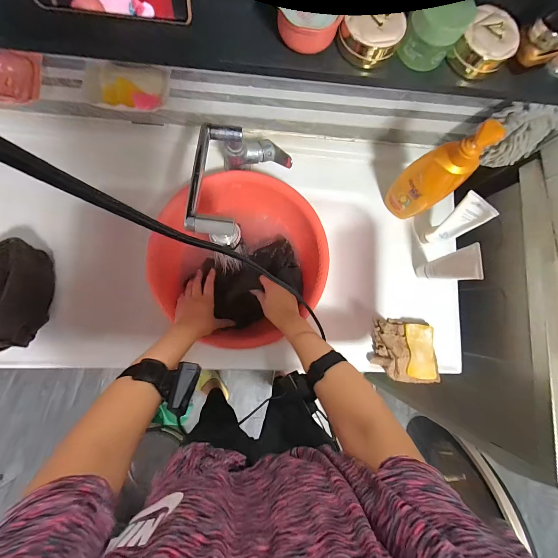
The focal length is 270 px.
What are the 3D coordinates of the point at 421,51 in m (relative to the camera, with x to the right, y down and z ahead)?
(0.165, -0.264, 0.313)

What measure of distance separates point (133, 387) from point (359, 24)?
51.7 centimetres

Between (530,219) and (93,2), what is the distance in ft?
2.419

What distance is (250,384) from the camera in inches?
52.84

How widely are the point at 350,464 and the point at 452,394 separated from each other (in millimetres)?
740

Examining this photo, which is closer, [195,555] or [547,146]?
[195,555]

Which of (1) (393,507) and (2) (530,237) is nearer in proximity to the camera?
(1) (393,507)

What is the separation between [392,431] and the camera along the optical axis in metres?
0.339

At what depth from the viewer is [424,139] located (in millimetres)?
574

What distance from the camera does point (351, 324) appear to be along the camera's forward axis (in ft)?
2.101

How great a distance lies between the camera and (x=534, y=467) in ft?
1.652

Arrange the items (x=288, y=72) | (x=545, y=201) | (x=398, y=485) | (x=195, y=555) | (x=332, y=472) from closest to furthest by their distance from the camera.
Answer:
1. (x=195, y=555)
2. (x=398, y=485)
3. (x=332, y=472)
4. (x=288, y=72)
5. (x=545, y=201)

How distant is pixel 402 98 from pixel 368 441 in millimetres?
547

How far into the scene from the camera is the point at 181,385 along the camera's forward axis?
0.396m

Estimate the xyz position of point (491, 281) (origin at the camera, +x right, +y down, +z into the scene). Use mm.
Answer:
(481, 6, 619)

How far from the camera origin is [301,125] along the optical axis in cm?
56.0

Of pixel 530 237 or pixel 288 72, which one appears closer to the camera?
pixel 288 72

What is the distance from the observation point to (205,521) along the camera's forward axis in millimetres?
260

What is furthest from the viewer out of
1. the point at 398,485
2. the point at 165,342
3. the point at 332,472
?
the point at 165,342

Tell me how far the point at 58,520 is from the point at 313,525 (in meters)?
0.213

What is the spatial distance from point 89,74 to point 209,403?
1.096m

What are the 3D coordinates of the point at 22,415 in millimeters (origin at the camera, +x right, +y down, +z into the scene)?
(-821, 435, 884)

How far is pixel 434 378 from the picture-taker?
0.551 m
